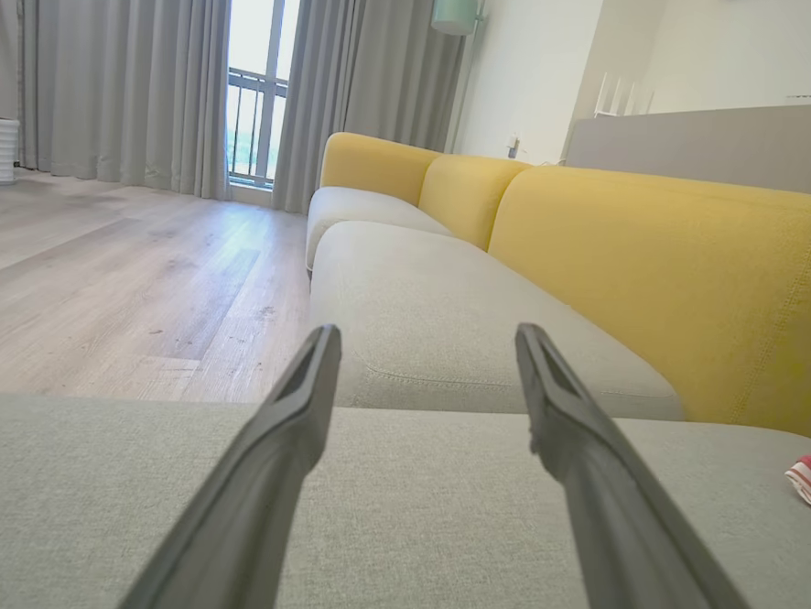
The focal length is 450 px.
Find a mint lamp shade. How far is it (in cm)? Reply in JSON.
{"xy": [455, 5], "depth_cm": 282.1}
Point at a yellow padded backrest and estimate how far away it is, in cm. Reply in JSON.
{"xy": [751, 284], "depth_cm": 68.0}
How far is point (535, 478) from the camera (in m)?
0.338
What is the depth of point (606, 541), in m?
0.061
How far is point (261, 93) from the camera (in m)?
3.380
